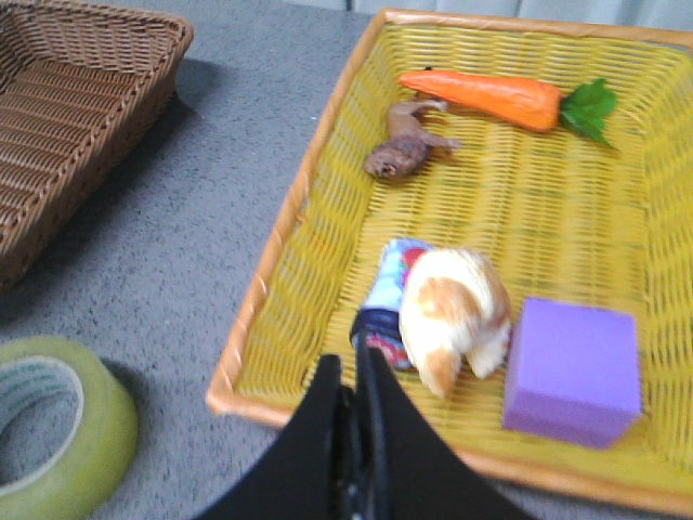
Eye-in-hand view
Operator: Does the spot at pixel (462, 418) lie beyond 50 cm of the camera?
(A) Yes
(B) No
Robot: B
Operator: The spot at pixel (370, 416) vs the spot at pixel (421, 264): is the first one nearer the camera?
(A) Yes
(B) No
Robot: A
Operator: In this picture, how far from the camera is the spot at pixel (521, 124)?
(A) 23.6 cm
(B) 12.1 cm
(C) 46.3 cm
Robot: C
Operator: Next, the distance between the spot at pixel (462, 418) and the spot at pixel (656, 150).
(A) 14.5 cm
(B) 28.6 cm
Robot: B
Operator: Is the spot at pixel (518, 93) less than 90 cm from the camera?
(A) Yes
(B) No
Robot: A
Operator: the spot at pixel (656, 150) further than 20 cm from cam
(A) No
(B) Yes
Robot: B
